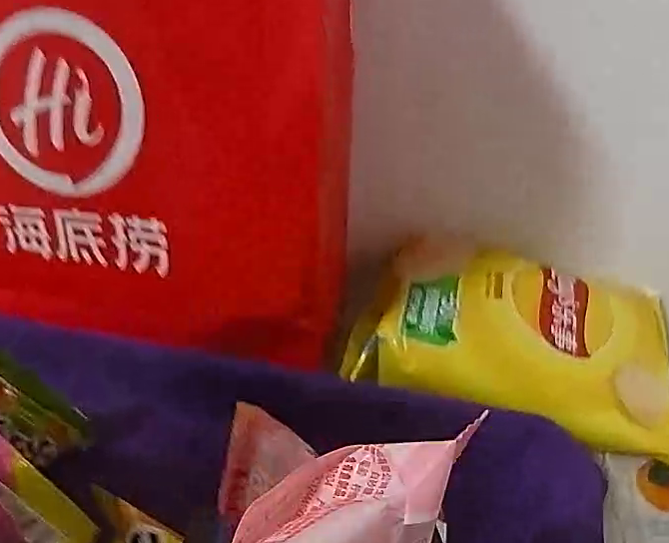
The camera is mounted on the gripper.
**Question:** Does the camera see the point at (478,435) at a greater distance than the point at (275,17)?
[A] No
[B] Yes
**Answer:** [B] Yes

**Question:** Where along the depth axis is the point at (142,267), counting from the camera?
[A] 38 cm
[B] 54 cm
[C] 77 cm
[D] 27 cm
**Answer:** [D] 27 cm

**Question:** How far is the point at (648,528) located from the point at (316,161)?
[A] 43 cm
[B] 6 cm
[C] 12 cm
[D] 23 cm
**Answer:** [D] 23 cm

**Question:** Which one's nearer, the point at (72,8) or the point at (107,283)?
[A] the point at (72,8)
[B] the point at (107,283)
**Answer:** [A] the point at (72,8)

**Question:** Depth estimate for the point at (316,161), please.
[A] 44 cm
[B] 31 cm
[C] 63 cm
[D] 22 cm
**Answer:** [D] 22 cm

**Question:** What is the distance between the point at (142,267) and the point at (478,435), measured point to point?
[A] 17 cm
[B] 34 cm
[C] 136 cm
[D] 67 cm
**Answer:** [A] 17 cm

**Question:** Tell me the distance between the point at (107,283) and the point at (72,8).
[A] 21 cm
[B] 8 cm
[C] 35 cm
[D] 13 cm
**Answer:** [D] 13 cm

